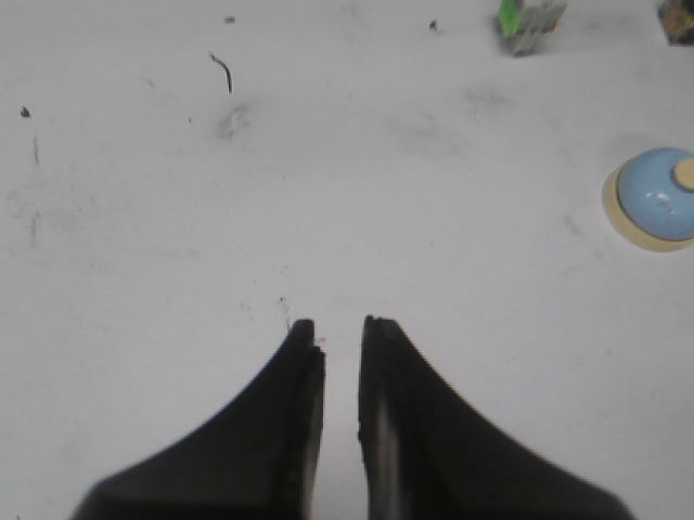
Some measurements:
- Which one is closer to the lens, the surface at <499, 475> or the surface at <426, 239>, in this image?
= surface at <499, 475>
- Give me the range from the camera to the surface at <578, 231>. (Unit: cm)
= 33.5
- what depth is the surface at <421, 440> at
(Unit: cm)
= 7.2
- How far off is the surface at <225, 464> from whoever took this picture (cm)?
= 6.4
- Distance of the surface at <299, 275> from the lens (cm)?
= 30.8
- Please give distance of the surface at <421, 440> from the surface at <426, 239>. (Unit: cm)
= 25.6
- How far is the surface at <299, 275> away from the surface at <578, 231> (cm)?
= 17.6
